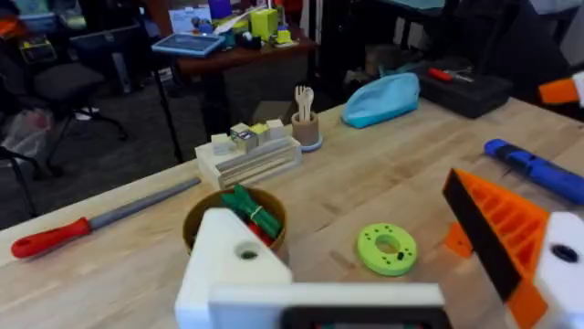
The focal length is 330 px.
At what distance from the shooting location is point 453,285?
468 mm

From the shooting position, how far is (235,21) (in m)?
1.67

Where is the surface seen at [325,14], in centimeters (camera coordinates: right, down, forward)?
(26.3, -112.7, 244.0)

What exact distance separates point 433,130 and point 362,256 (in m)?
0.44

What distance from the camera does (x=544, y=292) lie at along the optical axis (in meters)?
0.10

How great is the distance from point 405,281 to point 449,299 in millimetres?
59

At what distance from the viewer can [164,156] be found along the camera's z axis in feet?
7.29

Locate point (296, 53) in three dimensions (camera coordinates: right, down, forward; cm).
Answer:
(3.2, -55.1, 160.3)

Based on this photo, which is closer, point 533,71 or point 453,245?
point 453,245

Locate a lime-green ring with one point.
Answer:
[388, 249]

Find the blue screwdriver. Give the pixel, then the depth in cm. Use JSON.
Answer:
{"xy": [538, 169], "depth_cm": 61.7}

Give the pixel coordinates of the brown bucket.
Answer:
(235,215)

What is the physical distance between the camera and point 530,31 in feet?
5.12

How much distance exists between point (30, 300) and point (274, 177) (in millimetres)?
421

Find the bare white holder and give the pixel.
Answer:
(235, 265)

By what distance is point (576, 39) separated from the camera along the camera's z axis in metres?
2.06

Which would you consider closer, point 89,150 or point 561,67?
point 561,67

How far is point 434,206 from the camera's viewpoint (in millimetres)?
591

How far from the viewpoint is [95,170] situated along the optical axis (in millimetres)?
2122

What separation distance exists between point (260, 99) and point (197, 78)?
611mm
